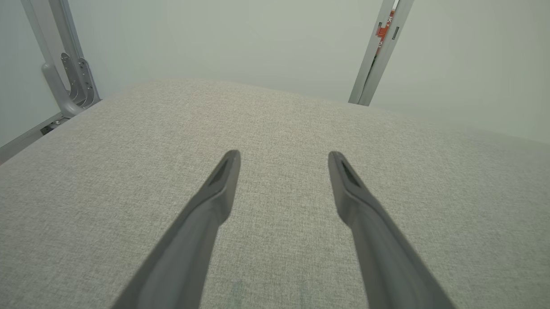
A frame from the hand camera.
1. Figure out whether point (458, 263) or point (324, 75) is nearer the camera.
point (458, 263)
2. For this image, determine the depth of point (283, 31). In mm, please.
636 mm
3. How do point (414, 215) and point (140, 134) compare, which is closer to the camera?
point (414, 215)
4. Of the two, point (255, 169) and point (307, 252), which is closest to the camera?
point (307, 252)
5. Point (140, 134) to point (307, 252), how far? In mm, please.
240 mm
